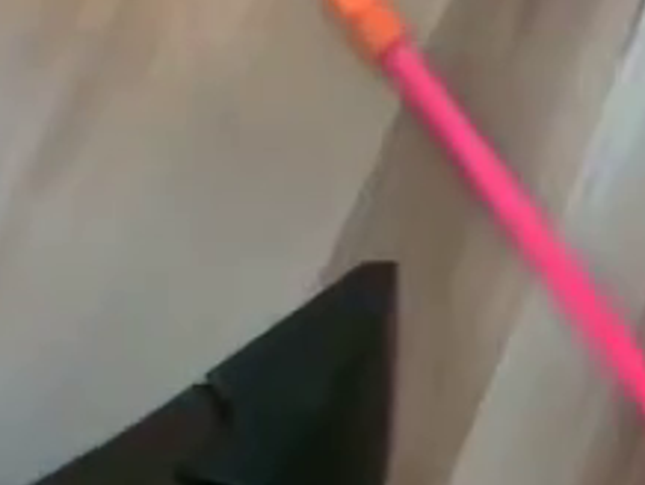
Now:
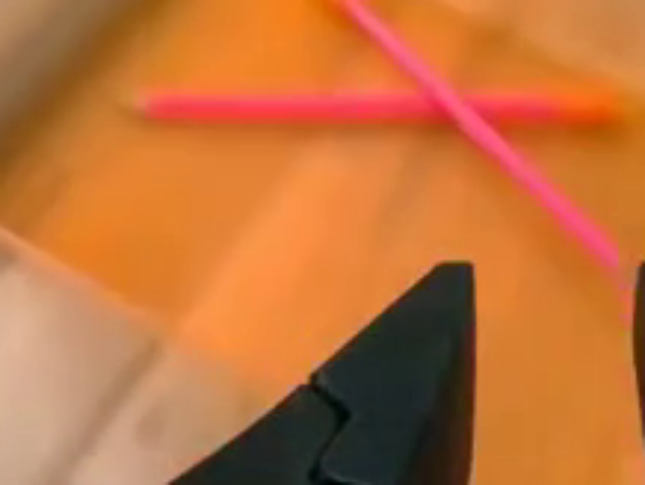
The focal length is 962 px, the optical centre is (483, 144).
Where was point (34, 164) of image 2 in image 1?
out of view
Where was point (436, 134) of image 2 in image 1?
out of view
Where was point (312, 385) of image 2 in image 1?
on the gripper
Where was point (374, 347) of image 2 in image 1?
on the gripper
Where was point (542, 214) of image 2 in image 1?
out of view
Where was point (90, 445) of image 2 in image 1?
out of view
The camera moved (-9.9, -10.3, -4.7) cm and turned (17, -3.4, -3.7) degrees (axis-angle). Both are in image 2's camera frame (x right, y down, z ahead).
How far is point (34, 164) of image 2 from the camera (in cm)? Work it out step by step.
Match in image 1: out of view, so can't triangulate
Depth by eye: about 33.8 cm
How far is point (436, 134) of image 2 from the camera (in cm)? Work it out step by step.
Match in image 1: out of view, so can't triangulate
Depth by eye: about 34.8 cm
